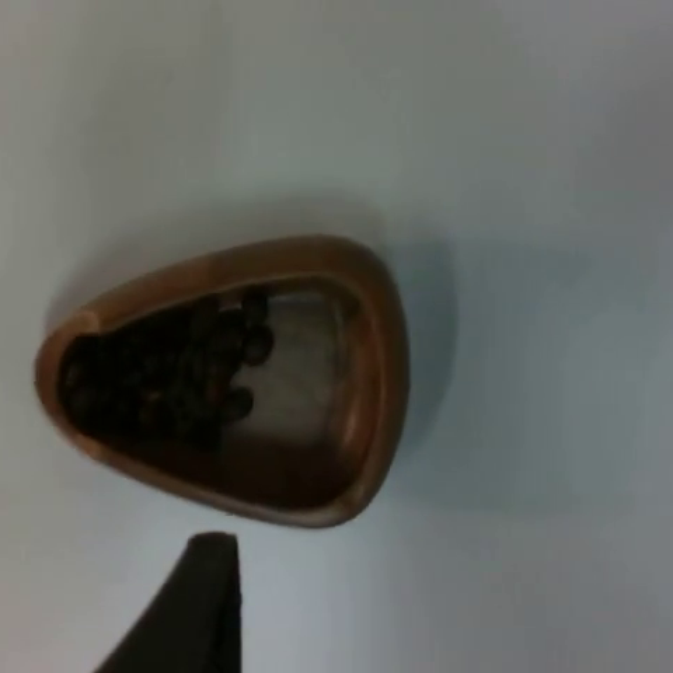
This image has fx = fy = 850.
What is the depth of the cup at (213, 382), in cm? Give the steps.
True span ≈ 9.6 cm
Edges: (35, 382), (408, 382)
Span in the image = 408 - 35 = 373 px
Distance = focal length · true span / span in the image = 850 · 9.6 / 373 = 21.9 cm
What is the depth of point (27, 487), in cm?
24.5
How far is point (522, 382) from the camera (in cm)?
24.0
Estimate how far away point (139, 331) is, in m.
0.225
